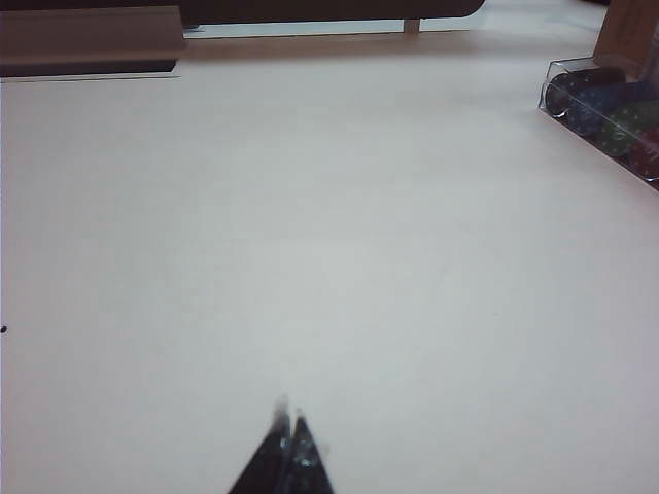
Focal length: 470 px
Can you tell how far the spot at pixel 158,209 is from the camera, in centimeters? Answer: The depth is 35.1 cm.
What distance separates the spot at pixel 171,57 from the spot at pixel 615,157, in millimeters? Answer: That's roughly 537 mm.
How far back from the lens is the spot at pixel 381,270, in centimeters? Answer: Maybe 29.5 cm.
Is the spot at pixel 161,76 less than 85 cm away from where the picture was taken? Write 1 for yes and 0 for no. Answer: 1
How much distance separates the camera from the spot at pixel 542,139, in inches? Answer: Maybe 16.8 in.
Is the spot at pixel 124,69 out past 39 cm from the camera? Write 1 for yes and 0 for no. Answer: 1
